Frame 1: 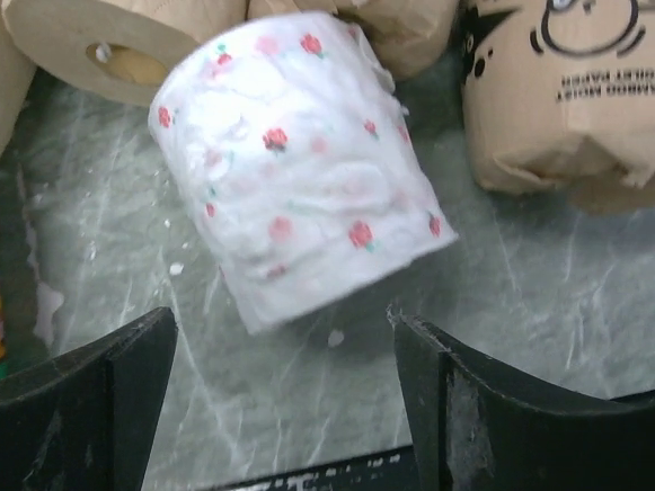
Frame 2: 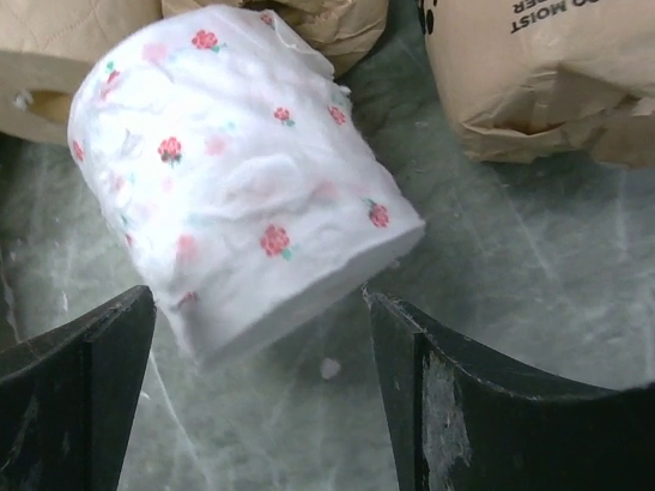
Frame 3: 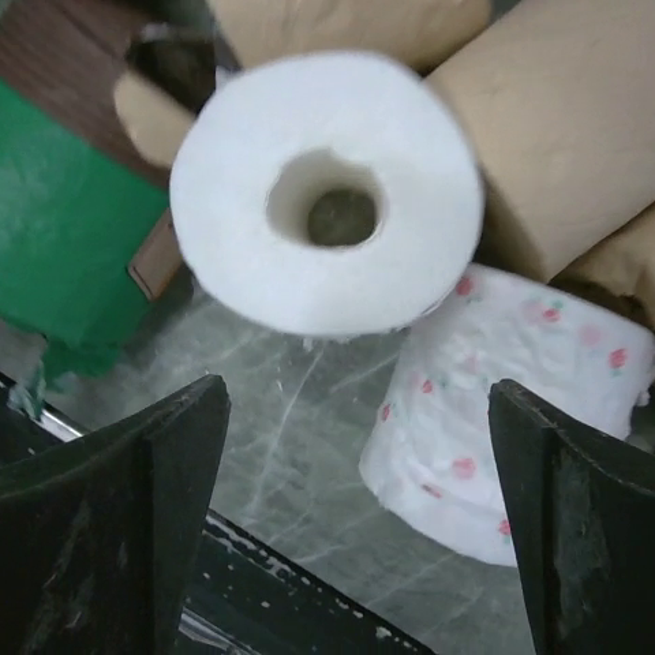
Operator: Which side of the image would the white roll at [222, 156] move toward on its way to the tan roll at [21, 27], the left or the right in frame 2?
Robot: Left.
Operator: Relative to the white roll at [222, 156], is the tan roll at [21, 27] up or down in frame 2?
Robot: Up.
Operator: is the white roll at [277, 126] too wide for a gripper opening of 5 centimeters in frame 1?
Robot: Yes.
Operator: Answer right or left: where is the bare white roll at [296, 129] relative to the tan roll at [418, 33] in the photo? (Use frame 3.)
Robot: Left.
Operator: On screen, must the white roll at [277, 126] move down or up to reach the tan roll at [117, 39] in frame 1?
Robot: Up.
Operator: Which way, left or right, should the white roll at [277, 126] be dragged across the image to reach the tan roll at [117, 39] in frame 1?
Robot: Left.
